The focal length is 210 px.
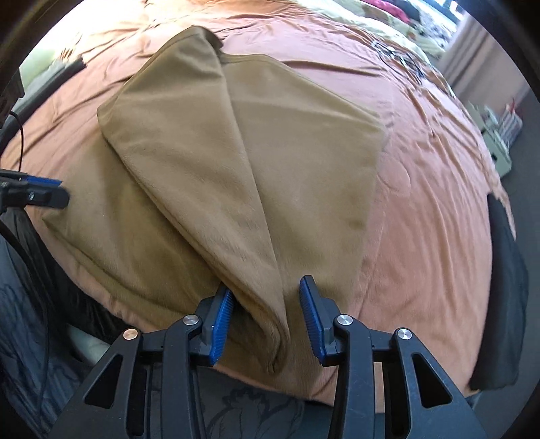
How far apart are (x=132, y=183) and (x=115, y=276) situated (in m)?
0.079

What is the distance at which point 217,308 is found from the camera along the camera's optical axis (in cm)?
9.1

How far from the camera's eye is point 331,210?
0.184m

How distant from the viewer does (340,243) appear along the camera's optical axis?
6.89 inches

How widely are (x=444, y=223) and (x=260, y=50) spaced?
428 millimetres

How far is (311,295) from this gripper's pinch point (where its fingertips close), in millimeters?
34

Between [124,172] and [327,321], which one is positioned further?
[124,172]

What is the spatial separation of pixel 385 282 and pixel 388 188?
0.105 m

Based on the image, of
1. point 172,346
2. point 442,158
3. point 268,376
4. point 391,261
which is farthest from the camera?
point 442,158

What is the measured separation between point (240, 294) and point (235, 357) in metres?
0.059

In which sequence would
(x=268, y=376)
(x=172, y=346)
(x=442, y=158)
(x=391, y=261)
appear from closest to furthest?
1. (x=172, y=346)
2. (x=268, y=376)
3. (x=391, y=261)
4. (x=442, y=158)

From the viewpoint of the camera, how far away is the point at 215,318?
0.270ft

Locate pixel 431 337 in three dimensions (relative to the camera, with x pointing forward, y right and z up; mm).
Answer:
(173, 189, -127)

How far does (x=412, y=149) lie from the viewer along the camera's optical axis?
25.3 cm

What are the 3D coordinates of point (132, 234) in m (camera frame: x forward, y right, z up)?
(0.146, -0.108, -0.005)

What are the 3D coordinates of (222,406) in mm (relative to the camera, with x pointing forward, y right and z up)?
(166, -50, -188)

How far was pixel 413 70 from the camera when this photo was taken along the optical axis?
17.75 inches

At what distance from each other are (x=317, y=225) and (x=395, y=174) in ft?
0.452

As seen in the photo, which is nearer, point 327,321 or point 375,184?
point 327,321

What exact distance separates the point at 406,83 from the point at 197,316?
66.0cm

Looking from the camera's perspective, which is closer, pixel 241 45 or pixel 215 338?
pixel 215 338

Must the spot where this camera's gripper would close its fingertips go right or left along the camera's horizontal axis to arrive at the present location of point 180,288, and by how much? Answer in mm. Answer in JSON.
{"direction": "left", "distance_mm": 63}

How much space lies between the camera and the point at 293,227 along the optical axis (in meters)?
0.170

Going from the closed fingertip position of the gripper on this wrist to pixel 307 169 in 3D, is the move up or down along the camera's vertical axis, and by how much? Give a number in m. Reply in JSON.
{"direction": "up", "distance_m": 0.091}

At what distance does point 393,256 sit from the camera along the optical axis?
0.602ft

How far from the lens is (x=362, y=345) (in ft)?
0.210

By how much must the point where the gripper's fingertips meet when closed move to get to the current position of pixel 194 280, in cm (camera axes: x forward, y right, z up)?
(0.8, -5.2, 0.1)
